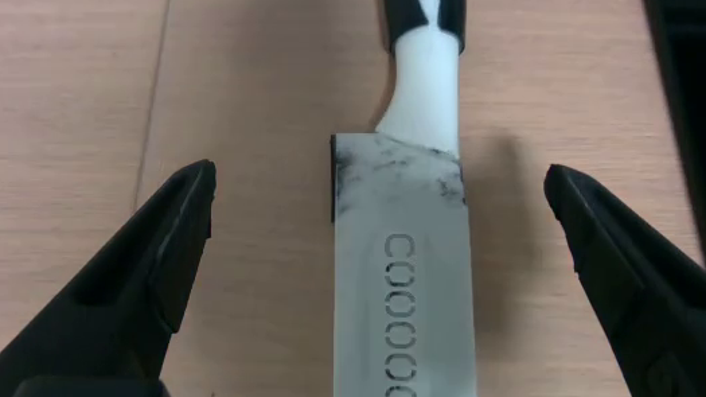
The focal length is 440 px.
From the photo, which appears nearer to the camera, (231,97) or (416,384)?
(416,384)

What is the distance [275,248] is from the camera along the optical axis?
0.156m

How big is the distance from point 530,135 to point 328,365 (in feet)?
0.370

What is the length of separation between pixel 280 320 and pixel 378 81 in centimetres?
10.0

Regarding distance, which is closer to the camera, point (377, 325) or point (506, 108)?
point (377, 325)

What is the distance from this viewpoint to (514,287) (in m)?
0.150

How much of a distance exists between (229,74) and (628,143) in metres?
0.161

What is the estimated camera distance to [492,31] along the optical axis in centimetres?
18.5

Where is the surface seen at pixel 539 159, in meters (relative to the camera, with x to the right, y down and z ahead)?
(0.071, -0.015, 0.166)

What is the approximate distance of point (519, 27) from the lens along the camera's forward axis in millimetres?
186

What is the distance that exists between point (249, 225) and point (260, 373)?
0.165 ft

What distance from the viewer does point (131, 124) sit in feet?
0.564

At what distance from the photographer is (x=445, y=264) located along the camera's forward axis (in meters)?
0.139

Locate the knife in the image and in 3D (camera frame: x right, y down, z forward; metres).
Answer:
(413, 280), at (0.019, 0.026, 0.137)

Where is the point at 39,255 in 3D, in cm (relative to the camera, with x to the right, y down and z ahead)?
(-11.3, 2.0, 15.5)

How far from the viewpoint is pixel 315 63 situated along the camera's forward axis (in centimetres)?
18.1

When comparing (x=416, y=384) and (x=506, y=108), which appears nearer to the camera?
(x=416, y=384)

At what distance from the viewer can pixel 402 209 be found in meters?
0.143
